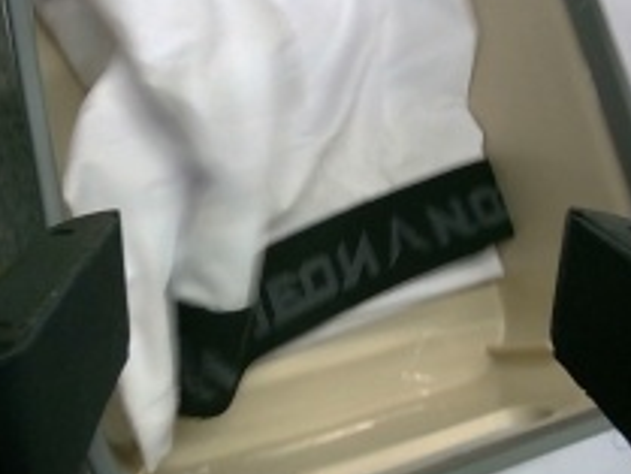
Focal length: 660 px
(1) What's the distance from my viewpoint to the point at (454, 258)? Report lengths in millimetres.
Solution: 273 mm from the camera.
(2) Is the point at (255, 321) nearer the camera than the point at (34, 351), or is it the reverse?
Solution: The point at (34, 351) is closer.
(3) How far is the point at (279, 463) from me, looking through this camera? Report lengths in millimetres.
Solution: The camera is 233 mm from the point at (279, 463).
